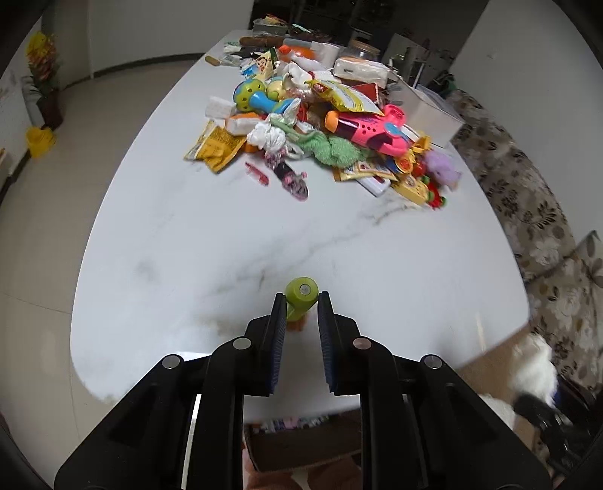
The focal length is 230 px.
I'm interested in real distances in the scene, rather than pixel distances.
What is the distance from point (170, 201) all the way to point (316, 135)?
8.04 inches

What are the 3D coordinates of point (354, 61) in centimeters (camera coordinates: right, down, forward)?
(8.4, -30.4, 28.8)

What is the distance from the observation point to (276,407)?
0.167 metres

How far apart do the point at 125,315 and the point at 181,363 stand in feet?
0.545

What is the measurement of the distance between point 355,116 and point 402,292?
22.7cm

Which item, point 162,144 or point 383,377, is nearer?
point 383,377

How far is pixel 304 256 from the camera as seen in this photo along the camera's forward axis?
0.248m

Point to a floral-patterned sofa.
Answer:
[528, 196]

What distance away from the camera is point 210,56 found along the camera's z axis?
494 millimetres

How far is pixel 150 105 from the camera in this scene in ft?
4.517

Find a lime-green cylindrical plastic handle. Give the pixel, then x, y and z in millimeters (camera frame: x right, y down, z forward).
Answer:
[302, 296], at (-1, 28, 125)

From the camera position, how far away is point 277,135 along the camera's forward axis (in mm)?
273

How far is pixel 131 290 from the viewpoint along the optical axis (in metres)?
0.179

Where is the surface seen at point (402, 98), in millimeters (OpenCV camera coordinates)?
(249, -369, 463)

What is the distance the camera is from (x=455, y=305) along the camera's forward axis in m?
0.269

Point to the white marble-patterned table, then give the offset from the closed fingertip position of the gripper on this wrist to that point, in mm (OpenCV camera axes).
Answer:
[189, 234], offset (-122, -46, 95)

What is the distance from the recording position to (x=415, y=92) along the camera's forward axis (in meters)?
0.422

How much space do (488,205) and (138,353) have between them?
0.719 metres

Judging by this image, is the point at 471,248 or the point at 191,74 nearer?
the point at 471,248

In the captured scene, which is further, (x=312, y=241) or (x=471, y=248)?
(x=471, y=248)
